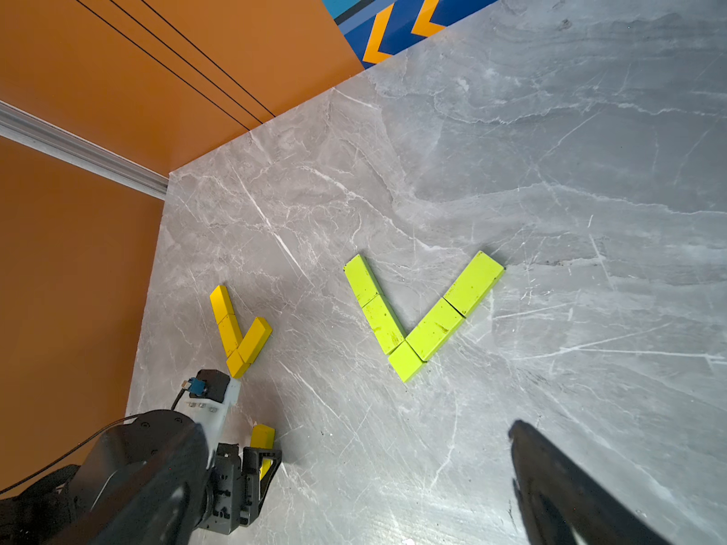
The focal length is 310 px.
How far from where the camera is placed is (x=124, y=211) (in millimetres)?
708

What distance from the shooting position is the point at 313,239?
470 mm

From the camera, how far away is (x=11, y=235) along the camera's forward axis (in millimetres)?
554

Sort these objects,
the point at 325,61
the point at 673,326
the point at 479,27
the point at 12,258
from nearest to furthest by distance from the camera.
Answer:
the point at 673,326 → the point at 479,27 → the point at 325,61 → the point at 12,258

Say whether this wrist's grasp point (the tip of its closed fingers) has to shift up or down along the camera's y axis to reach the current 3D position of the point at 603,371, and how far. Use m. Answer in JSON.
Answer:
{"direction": "down", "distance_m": 0.029}

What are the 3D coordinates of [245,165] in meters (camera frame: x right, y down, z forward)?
(-0.240, -0.202, 0.610)

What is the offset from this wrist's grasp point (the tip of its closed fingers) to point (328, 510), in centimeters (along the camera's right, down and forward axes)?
(-4.1, 21.2, 26.8)

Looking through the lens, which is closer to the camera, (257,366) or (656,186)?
(656,186)

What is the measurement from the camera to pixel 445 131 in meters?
0.392

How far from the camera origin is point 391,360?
1.135 feet

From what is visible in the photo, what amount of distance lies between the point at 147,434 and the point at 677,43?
56.9 centimetres

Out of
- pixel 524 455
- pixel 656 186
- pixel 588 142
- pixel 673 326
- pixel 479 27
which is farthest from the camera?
pixel 479 27

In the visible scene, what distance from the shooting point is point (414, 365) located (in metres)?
0.332

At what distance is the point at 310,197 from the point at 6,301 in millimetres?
582

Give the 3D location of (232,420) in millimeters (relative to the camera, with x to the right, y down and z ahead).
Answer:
(-204, 214, 476)

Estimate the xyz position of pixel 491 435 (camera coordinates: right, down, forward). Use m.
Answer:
(0.122, 0.144, 0.295)

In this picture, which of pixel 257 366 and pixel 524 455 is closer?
pixel 524 455

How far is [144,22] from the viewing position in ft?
1.406

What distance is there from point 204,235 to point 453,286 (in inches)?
20.96

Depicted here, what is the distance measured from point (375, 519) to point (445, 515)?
0.259 ft

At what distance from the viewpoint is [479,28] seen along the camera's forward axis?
1.308ft

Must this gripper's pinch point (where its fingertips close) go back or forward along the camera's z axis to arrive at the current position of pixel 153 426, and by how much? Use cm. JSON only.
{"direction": "forward", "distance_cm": 15.9}

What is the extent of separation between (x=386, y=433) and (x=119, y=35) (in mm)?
639

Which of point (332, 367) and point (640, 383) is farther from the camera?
point (332, 367)

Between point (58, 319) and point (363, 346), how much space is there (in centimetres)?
63.7

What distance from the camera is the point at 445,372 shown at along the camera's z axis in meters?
0.328

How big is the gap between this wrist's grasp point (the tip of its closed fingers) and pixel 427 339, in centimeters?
24.4
